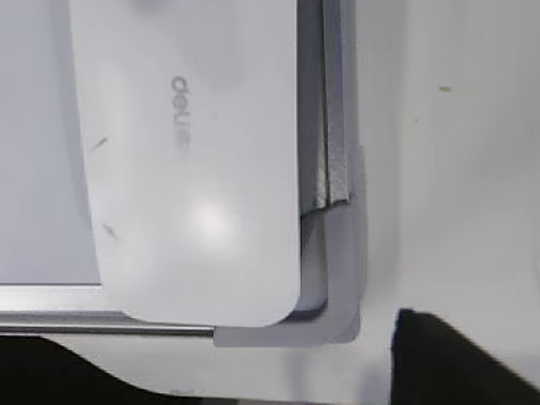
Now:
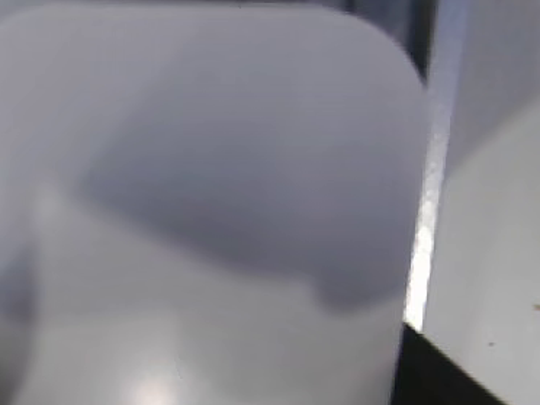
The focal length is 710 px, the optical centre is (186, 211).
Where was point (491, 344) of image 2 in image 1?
[416, 123]
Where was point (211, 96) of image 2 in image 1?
out of view
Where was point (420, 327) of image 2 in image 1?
[364, 109]
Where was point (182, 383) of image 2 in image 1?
[183, 59]
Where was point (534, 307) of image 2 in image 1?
[440, 89]
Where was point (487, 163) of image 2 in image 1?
out of view
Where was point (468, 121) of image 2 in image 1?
out of view
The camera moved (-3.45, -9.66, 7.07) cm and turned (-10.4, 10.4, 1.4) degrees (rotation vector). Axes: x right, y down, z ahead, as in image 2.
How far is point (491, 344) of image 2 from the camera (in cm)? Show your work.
Same point in image 1: (416, 123)
Lens distortion: small
Without the rotation = (416, 123) rotated by (10.4, -10.4, -1.4) degrees = (282, -10)
Shift in y = -10 - 344 = -354 px
Pixels from centre = -10 - 211 = -221 px
Depth = (focal length * move down - pixels from centre * move ahead) / shift = (710 * (-9.66) - (-221) * 7.07) / (-354) = (-6858.6 - (-1562.47)) / (-354) = -5296.13 / (-354) = 15.0 cm
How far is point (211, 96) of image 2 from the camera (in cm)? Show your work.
Same point in image 1: out of view, so can't triangulate
Depth by eye ≈ 8.8 cm
